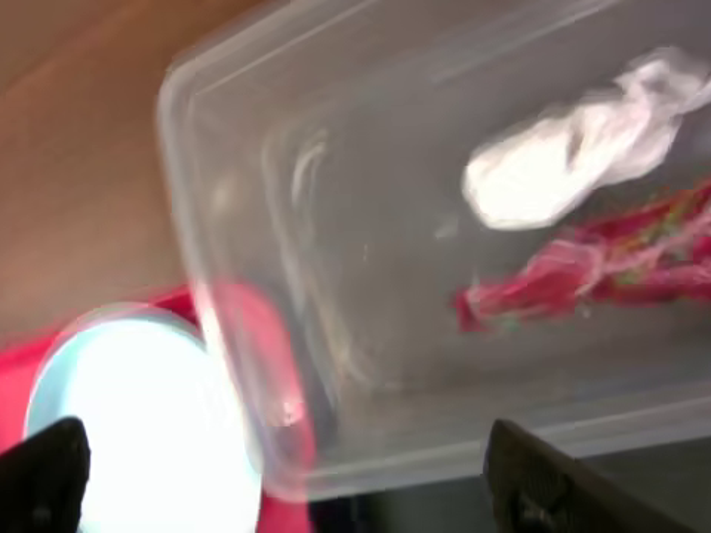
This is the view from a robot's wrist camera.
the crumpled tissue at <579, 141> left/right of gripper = Right.
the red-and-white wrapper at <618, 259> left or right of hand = Right.
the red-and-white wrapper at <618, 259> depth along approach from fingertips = 127 millimeters.
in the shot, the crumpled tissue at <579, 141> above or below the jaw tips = Above.
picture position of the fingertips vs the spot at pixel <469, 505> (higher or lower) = Higher.
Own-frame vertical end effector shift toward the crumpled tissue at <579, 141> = Up.
